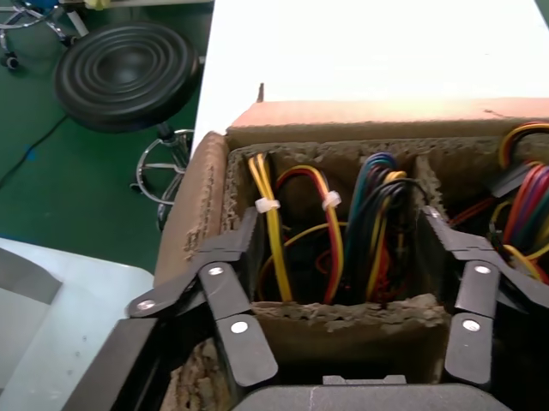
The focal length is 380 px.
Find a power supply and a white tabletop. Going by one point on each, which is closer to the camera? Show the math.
Power supply: pixel (373, 232), depth ≈ 16.4 cm
White tabletop: pixel (379, 44), depth ≈ 65.0 cm
Compare the depths: 16.4 < 65.0
Closer: power supply
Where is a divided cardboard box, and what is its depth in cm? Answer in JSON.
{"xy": [352, 329], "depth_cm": 15.9}
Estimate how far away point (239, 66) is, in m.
0.616
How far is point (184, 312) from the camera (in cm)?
9.8
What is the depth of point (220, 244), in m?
0.125
